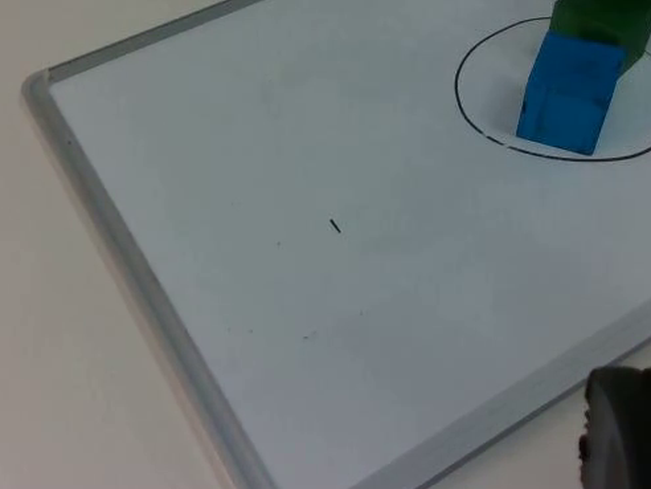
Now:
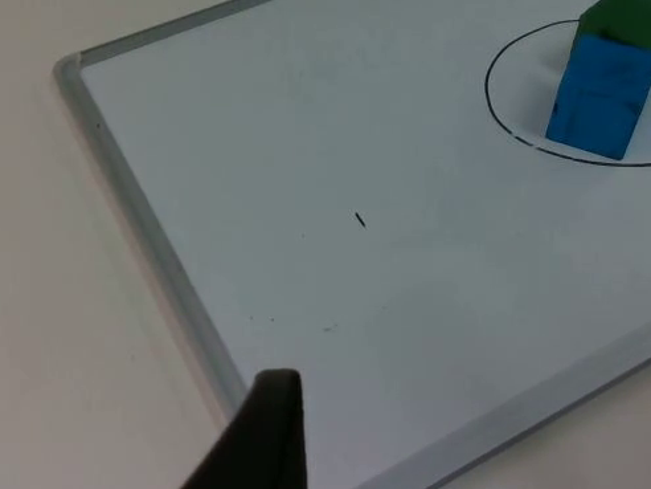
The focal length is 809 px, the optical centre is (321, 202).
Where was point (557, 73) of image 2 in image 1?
[525, 72]
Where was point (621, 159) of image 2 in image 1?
[591, 154]
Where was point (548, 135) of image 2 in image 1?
[519, 134]
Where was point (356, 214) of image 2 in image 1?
[331, 220]
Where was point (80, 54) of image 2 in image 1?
[47, 71]
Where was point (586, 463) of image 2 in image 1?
[567, 459]
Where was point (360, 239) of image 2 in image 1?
[335, 245]
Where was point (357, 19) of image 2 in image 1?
[326, 25]
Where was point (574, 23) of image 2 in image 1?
[542, 20]
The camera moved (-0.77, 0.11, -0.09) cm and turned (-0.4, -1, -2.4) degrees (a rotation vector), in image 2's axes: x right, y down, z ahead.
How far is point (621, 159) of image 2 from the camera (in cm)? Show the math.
Match in image 1: (591, 154)
Lens distortion: small
Corrected for the turn = (591, 154) rotated by (0.4, 1, 2.4) degrees = (609, 160)
Shift in x = 609 − 621 = -12 px
Pixels from centre = 609 − 321 = 288 px
Depth = (focal length × move right − pixels from centre × move ahead) / shift = (809 × (-0.77) − 288 × (-0.09)) / (-12) = (-622.93 − (-25.92)) / (-12) = -597.01 / (-12) = 49.8 cm
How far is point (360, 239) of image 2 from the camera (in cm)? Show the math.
Match in image 1: (335, 245)
Lens distortion: small
Corrected for the turn = (335, 245) rotated by (0.4, 1, 2.4) degrees = (347, 240)
Shift in x = 347 − 360 = -13 px
Pixels from centre = 347 − 321 = 26 px
Depth = (focal length × move right − pixels from centre × move ahead) / shift = (809 × (-0.77) − 26 × (-0.09)) / (-13) = (-622.93 − (-2.34)) / (-13) = -620.59 / (-13) = 47.7 cm
